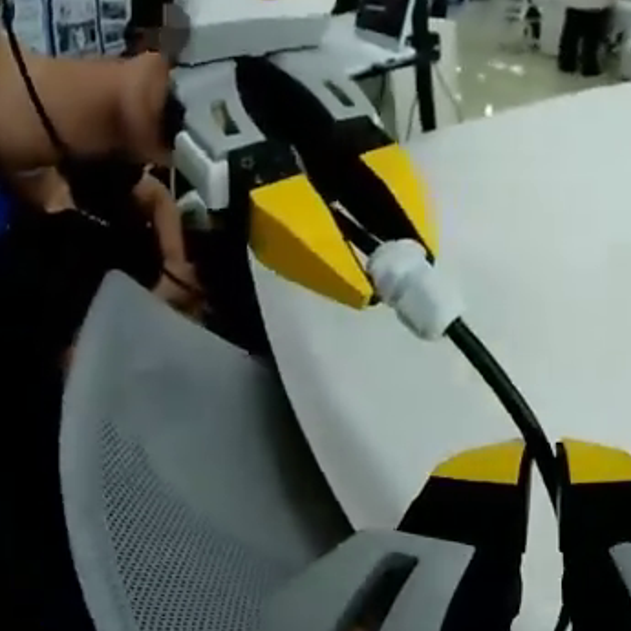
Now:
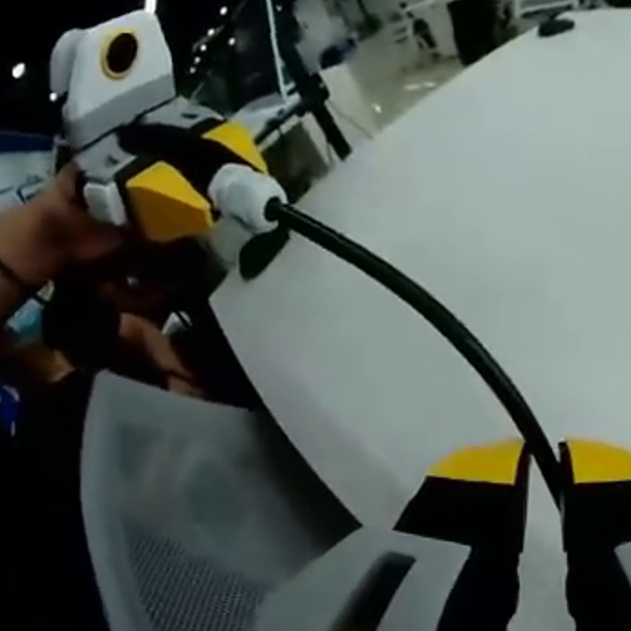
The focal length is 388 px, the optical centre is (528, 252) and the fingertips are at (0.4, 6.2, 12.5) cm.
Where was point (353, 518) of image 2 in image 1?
[346, 517]
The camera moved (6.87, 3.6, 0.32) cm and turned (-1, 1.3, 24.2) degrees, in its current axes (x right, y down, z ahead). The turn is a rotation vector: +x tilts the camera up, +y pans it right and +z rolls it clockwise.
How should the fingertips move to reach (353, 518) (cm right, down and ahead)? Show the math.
Same point in image 1: (346, 517)
Lens distortion: too large to triangulate
Estimated depth: about 20.1 cm
Right of the camera: about -12.1 cm
Down from the camera: about 18.4 cm
Offset = (right, down, depth) - fingertips = (-12.1, 18.4, 20.1) - (0.4, 6.2, 12.5) = (-12.5, 12.2, 7.6) cm
Between the fingers? no
